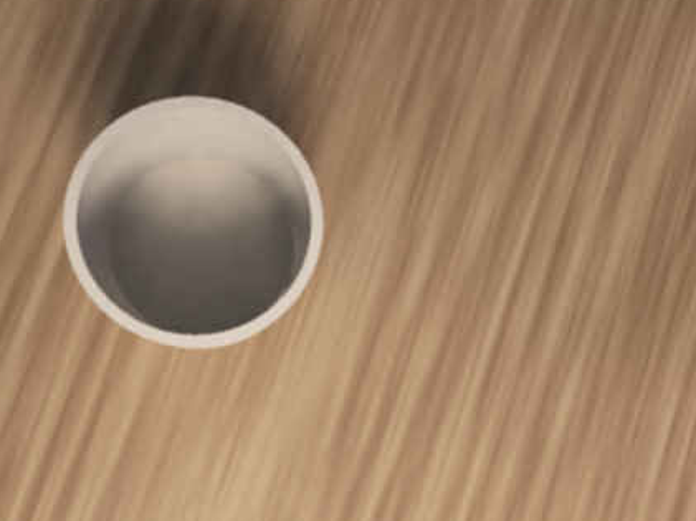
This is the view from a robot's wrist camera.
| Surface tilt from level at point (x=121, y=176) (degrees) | 88 deg |
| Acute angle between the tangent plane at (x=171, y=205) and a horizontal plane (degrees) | 0 deg |
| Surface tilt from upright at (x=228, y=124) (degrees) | 1 deg |
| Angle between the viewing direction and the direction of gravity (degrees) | 10 deg |
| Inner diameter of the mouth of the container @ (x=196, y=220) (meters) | 0.063 m |
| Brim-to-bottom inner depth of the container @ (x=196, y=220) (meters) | 0.053 m |
